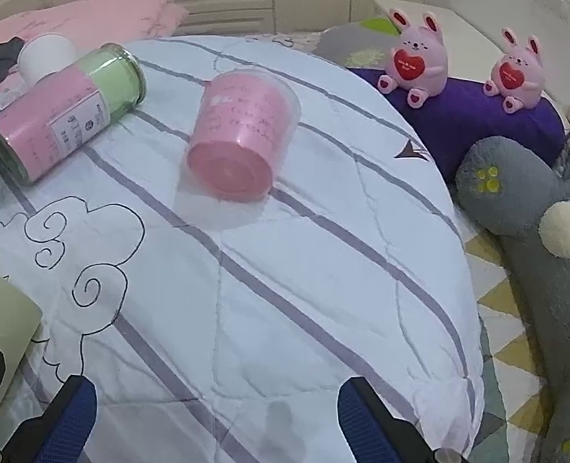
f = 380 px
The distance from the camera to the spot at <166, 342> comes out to 0.18 m.
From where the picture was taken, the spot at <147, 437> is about 0.15 m away.
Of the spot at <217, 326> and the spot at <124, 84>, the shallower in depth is the spot at <217, 326>.
